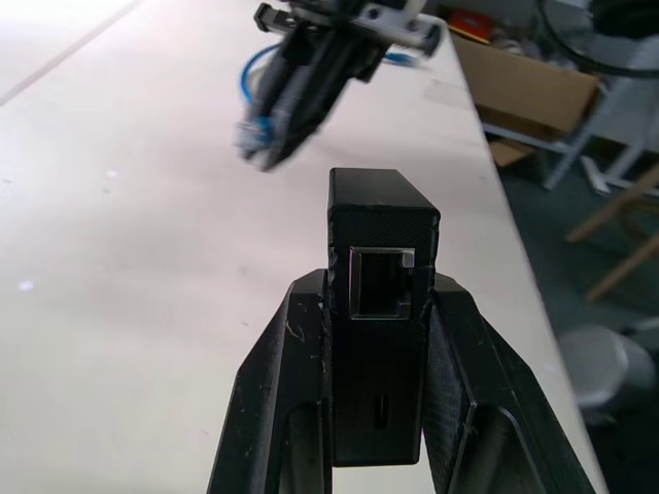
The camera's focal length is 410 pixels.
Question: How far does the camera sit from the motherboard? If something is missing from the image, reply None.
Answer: None

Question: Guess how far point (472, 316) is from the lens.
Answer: 7.3 cm

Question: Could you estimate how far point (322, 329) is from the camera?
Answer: 7.0 cm

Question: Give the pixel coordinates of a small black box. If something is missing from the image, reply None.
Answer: (380, 274)

